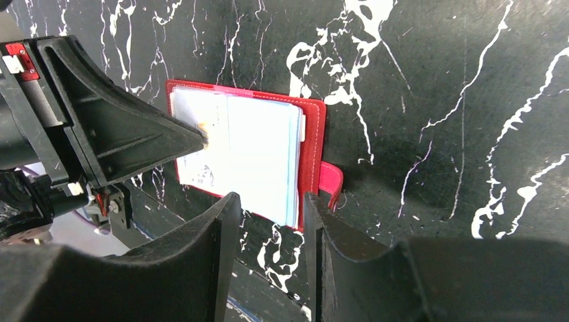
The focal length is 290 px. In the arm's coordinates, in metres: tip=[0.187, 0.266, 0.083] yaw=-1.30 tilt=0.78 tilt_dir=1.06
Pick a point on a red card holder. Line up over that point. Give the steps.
Red card holder: pixel (321, 176)
Spot straight below the gripper: (328, 161)
Offset right in the picture ≈ -0.004 m
Offset up in the picture ≈ -0.011 m
Picture right, in the arm's axes = (cos(yaw), sin(yaw)) = (cos(-1.30), sin(-1.30)) = (0.267, -0.964)
Picture up, in the arm's axes = (-sin(yaw), cos(yaw)) = (0.964, 0.267)
Move = offset right × picture right + offset up × picture up = -0.004 × (0.267, -0.964) + (-0.011) × (0.964, 0.267) = (-0.012, 0.001) m
Goal = tip + move = (0.187, 0.266) + (-0.012, 0.001) = (0.175, 0.267) m
Length of the move = √((-0.012)² + 0.001²) = 0.012 m
Lined up before the move (within 0.02 m)? 0.012 < 0.02, so yes
